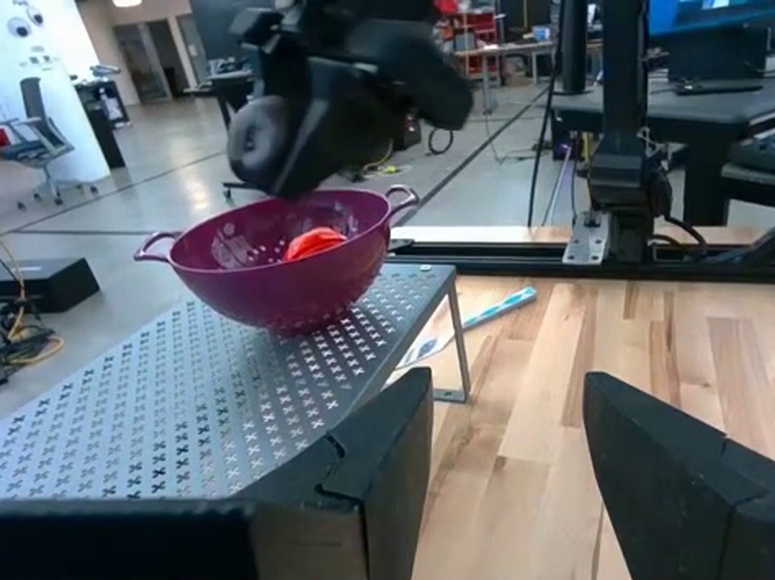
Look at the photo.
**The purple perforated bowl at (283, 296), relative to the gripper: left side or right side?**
left

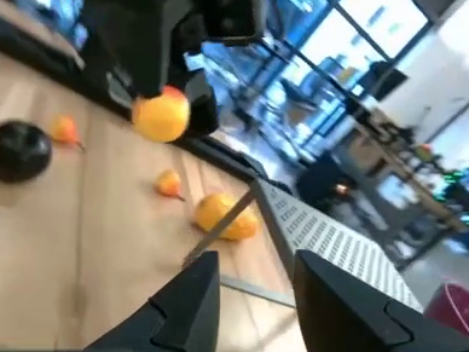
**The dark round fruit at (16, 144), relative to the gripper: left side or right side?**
left

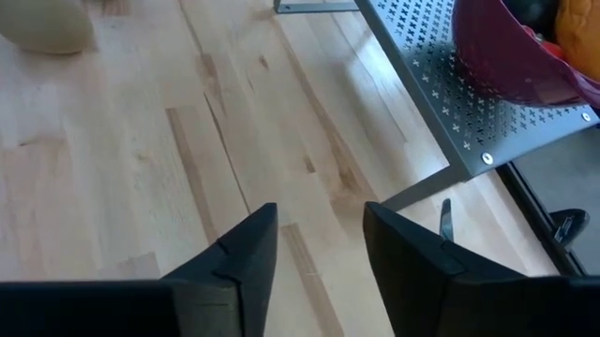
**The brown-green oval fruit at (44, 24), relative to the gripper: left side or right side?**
left

